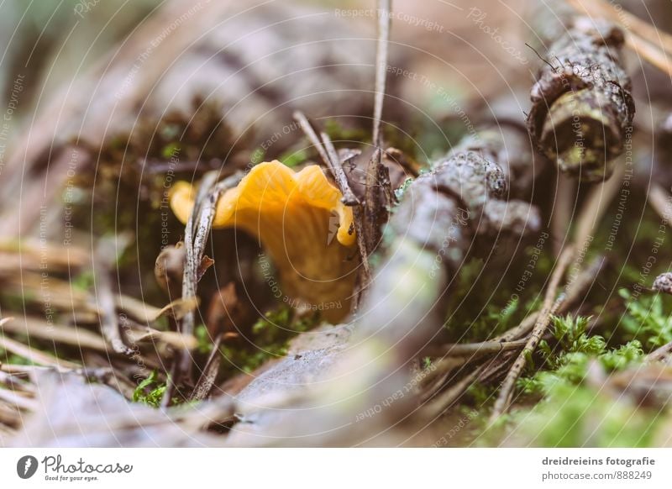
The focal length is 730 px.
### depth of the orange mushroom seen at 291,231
120 millimeters

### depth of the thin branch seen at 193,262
116 millimeters

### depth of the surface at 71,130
145 millimeters

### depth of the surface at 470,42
151 millimeters

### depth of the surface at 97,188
143 millimeters

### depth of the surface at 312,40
152 millimeters

